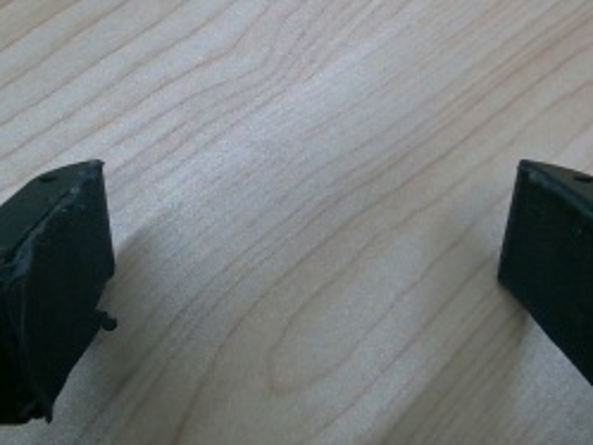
**What is the distance between the camera and pixel (x=439, y=289)?**
Around 10.2 cm

**Pixel (x=122, y=420) closer than pixel (x=577, y=15)? Return a boolean.**
True

**distance camera pixel (x=275, y=65)**
Around 12.1 cm

**What's the z-distance of pixel (x=446, y=377) from the camera?**
Around 9.5 cm

**Which one is deeper in the image, pixel (x=398, y=63) or pixel (x=556, y=367)?**
Pixel (x=398, y=63)

**I'd like to know the distance between pixel (x=556, y=367) and pixel (x=122, y=420).**
Around 7.8 cm

